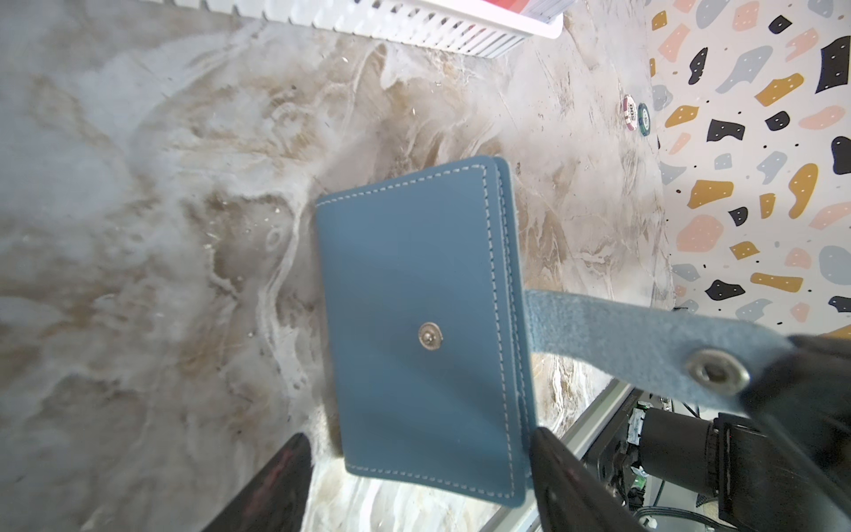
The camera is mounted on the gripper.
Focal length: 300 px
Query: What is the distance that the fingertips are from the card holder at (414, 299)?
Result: 1.8 in
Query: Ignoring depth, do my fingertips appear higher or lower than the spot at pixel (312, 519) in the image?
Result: higher
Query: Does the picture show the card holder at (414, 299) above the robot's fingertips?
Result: yes
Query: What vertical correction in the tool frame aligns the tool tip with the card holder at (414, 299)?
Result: up by 1.4 in
